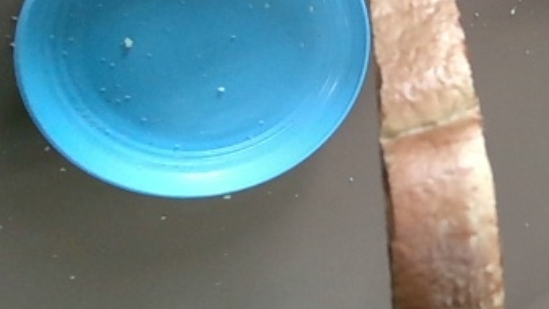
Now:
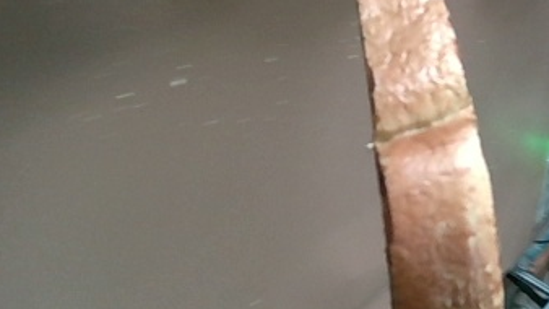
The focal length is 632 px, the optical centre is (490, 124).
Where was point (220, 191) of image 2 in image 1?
[523, 113]
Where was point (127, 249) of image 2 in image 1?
hidden
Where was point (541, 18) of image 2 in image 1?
out of view
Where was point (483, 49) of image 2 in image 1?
out of view
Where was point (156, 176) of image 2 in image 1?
[483, 87]
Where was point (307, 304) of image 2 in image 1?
out of view
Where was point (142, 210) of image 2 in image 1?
hidden
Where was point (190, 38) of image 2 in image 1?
out of view
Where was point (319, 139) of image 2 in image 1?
out of view
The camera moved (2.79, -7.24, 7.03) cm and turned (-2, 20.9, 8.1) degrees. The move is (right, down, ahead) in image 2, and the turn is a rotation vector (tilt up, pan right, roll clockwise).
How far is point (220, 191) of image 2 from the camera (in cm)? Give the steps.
In image 1: (523, 113)
Lens distortion: small
Without the rotation = (523, 113) rotated by (2, -20.9, -8.1) degrees = (283, 102)
Parallax in y = 102 - 191 = -89 px
Pixels from centre = 102 - 124 = -22 px
Depth = (focal length × move down - pixels from centre × move ahead) / parallax = (632 × (-7.24) - (-22) × 7.03) / (-89) = (-4575.68 - (-154.66)) / (-89) = -4421.02 / (-89) = 49.7 cm
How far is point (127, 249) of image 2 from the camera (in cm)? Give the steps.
In image 1: hidden, so can't triangulate
Estimated depth ≈ 44.5 cm
